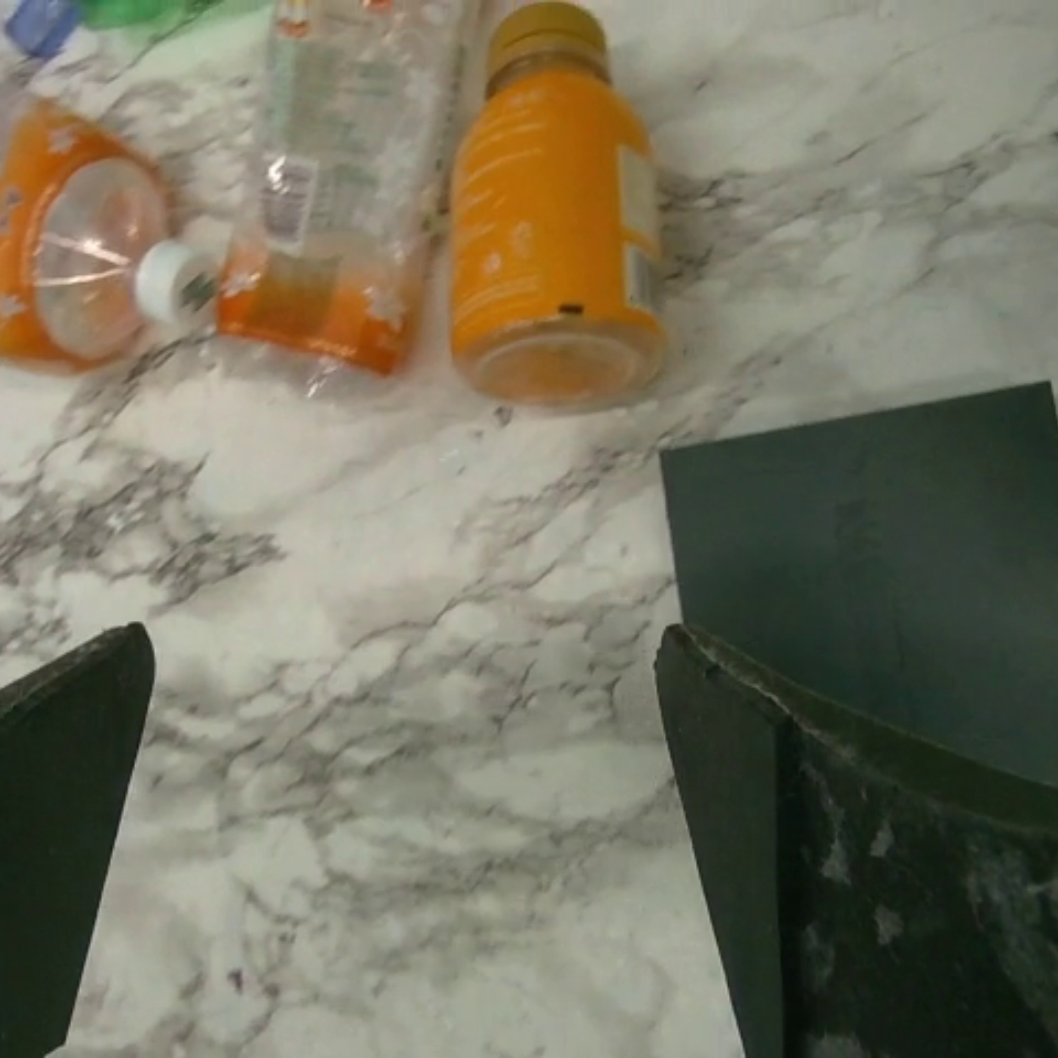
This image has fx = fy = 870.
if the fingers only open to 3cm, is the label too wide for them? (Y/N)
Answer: Y
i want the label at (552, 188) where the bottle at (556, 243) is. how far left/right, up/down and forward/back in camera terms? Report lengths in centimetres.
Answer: Right 0.1cm, down 1.7cm, back 0.4cm
